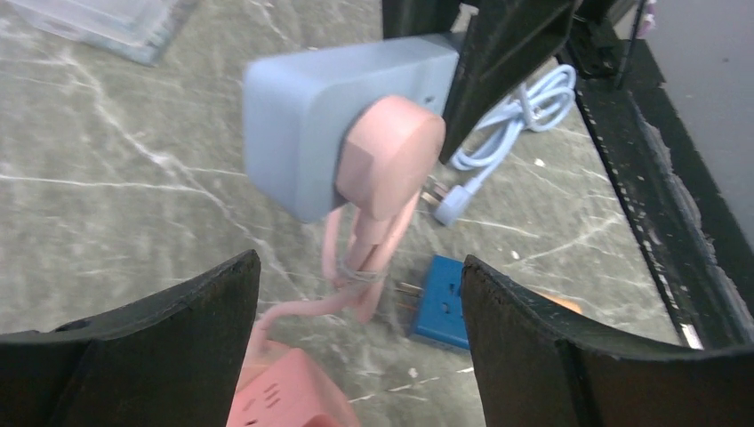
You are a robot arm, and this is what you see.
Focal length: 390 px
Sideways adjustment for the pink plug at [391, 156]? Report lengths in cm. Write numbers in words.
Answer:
right by one centimetre
